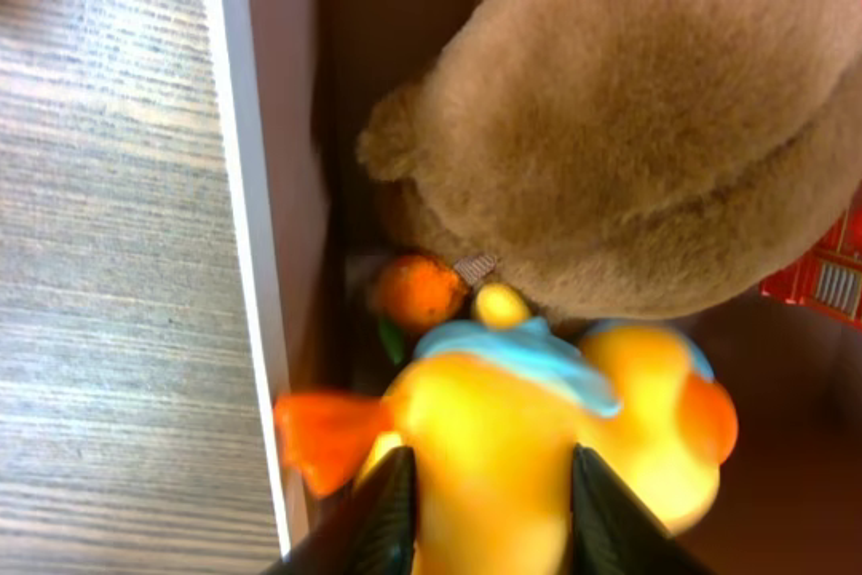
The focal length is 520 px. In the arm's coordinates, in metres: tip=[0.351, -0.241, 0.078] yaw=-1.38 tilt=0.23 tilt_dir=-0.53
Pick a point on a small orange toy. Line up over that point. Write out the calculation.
Small orange toy: pixel (423, 289)
Going straight down, the gripper lands at: (492, 472)
Gap right in the image ≈ -0.011 m
Gap up in the image ≈ 0.021 m
Image right, in the arm's axes = (cos(yaw), sin(yaw)) = (cos(-1.38), sin(-1.38)) = (0.190, -0.982)
Image up, in the arm's axes = (-sin(yaw), cos(yaw)) = (0.982, 0.190)
Move = gap right · image right + gap up · image up = -0.011 · (0.190, -0.982) + 0.021 · (0.982, 0.190) = (0.019, 0.015) m
New position = tip + move = (0.351, -0.241) + (0.019, 0.015) = (0.370, -0.226) m
Distance to move = √(0.019² + 0.015²) = 0.024 m
Lined up already (within 0.02 m)? 0.024 ≥ 0.02, so no
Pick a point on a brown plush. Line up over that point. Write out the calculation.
Brown plush: pixel (621, 146)
Going straight down, the gripper lands at: (492, 472)
Gap right in the image ≈ 0.027 m
Gap up in the image ≈ 0.058 m
Image right, in the arm's axes = (cos(yaw), sin(yaw)) = (cos(-1.38), sin(-1.38)) = (0.190, -0.982)
Image up, in the arm's axes = (-sin(yaw), cos(yaw)) = (0.982, 0.190)
Move = gap right · image right + gap up · image up = 0.027 · (0.190, -0.982) + 0.058 · (0.982, 0.190) = (0.062, -0.015) m
New position = tip + move = (0.351, -0.241) + (0.062, -0.015) = (0.413, -0.256) m
Distance to move = √(0.062² + (-0.015)²) = 0.064 m
Lined up already (within 0.02 m)? 0.064 ≥ 0.02, so no
